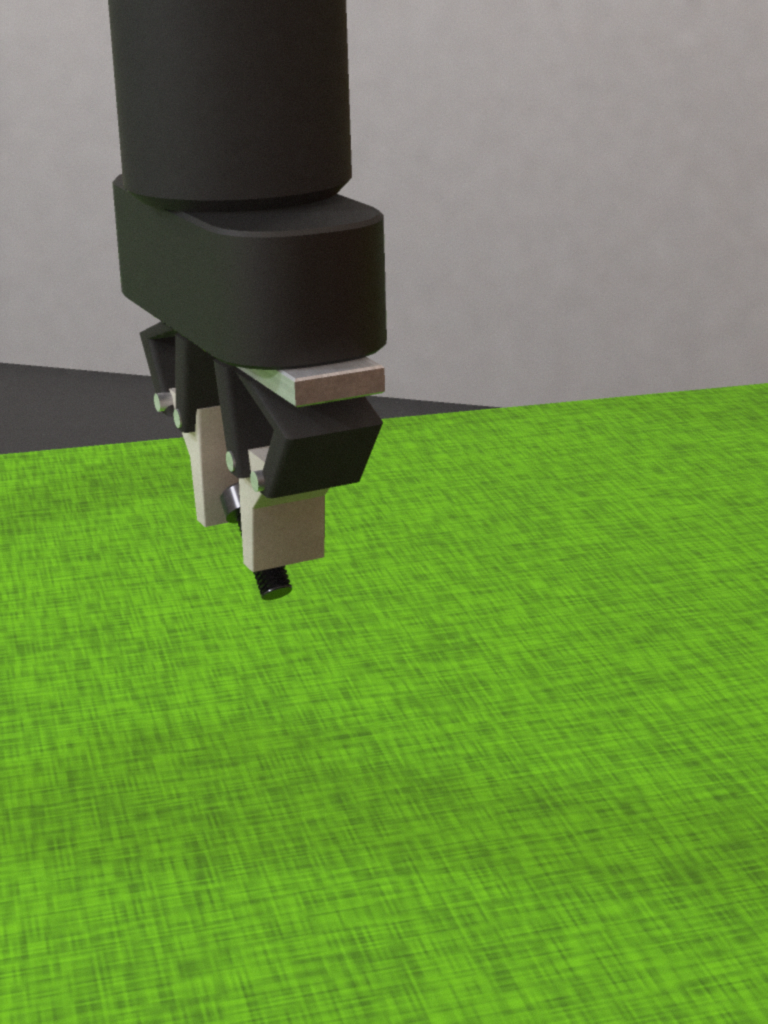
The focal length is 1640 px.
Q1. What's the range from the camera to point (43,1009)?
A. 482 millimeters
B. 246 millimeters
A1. A

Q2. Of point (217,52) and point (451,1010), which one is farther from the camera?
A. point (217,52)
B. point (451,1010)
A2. B

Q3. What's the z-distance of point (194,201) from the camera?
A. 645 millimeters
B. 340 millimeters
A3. B

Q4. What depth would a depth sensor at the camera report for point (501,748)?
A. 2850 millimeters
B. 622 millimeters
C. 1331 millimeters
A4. B

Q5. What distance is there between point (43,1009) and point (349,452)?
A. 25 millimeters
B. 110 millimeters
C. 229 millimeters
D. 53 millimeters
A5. C

